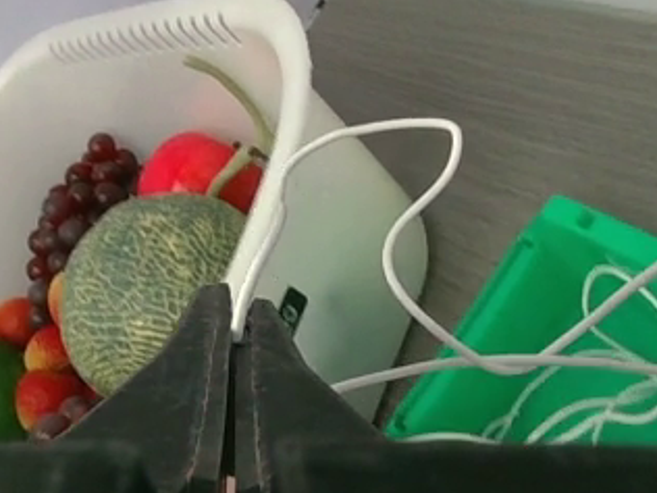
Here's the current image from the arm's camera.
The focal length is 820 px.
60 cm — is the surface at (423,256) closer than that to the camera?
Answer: yep
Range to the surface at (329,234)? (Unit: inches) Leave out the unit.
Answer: 13.4
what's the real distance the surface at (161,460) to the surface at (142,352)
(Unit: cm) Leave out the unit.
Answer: 31.0
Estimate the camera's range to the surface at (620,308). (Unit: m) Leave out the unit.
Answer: 0.333
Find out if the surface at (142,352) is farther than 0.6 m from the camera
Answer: nope
